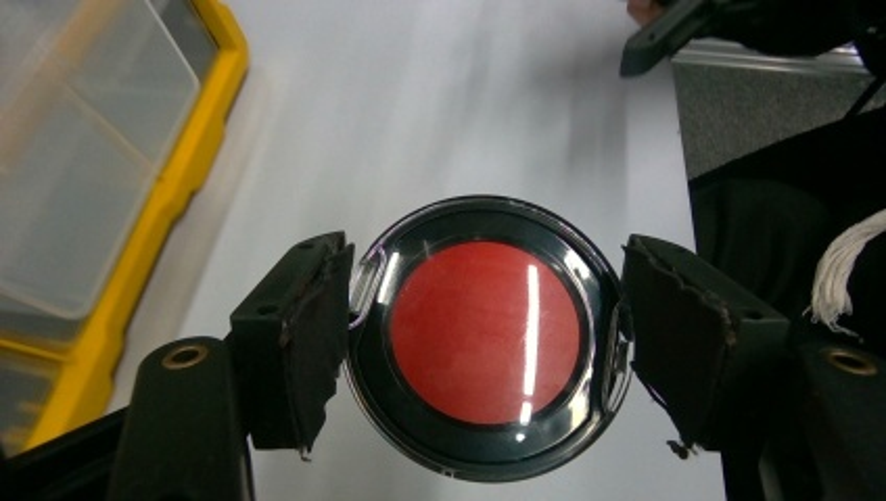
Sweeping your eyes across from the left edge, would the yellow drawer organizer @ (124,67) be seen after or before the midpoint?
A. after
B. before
B.
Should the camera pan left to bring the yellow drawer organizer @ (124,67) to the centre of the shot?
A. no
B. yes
B.
